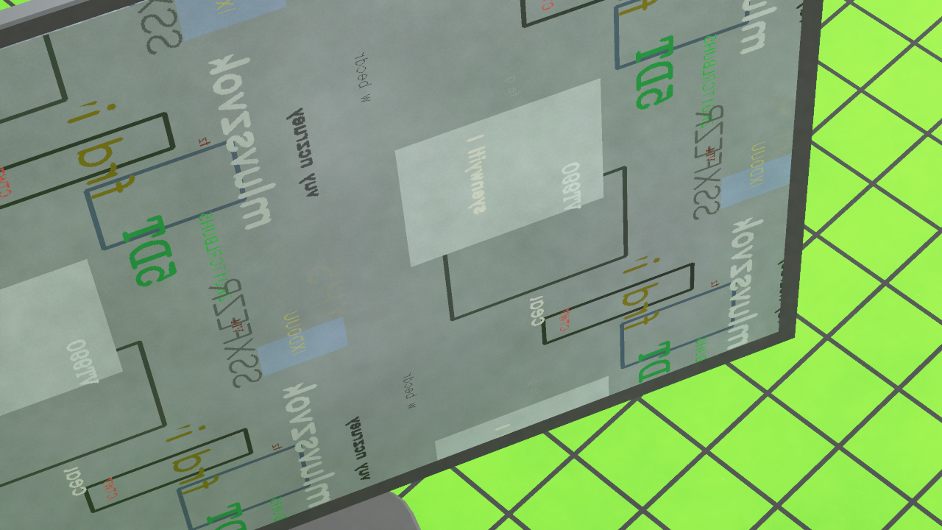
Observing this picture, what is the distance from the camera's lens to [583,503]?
1.202m

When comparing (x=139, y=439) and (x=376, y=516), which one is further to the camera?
(x=376, y=516)

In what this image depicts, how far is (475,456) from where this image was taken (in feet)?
3.453

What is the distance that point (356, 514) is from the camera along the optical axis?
1.195 metres

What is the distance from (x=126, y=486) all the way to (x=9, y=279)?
0.152 meters

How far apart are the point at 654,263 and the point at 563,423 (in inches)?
4.13

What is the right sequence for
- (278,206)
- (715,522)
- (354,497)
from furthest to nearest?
(715,522)
(354,497)
(278,206)

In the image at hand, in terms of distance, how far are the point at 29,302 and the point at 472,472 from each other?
406 mm

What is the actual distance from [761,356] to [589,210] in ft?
1.075

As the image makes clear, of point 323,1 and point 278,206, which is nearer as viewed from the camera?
point 323,1

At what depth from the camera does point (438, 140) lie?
87.5 centimetres

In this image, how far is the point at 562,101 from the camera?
2.906ft

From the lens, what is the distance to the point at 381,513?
119.5cm

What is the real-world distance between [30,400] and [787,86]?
1.031 feet

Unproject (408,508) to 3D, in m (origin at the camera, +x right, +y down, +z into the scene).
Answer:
(-0.031, 0.121, 1.197)

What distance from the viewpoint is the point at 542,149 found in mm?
903

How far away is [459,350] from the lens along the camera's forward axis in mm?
984

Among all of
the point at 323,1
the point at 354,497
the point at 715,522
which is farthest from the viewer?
the point at 715,522

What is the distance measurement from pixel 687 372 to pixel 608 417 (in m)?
0.168

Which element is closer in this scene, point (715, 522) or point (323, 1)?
point (323, 1)

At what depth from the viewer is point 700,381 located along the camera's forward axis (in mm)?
1241

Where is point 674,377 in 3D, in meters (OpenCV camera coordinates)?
(0.091, 0.050, 1.067)

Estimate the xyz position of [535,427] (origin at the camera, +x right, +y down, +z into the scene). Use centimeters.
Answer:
(2.8, 7.1, 105.4)
